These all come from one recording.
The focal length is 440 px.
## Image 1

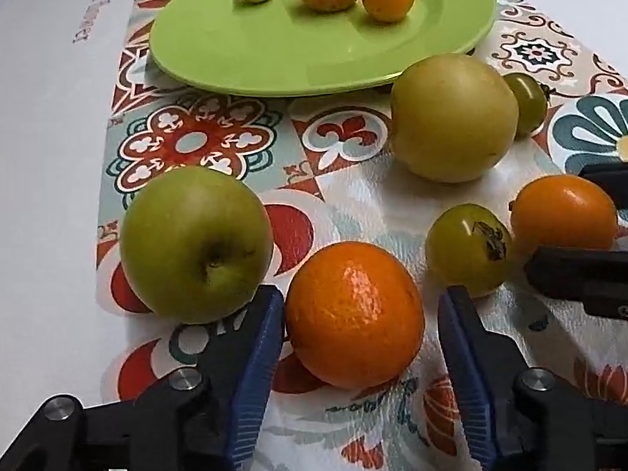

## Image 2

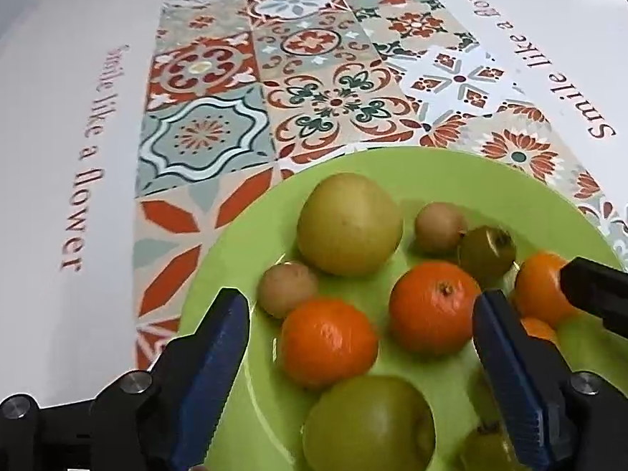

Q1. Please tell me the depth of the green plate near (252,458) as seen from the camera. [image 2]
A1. about 149 mm

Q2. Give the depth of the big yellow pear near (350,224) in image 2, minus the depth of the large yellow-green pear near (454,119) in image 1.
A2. 48 mm

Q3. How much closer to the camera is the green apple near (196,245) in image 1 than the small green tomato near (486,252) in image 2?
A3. 76 mm

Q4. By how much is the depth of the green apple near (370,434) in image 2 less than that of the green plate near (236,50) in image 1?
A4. 114 mm

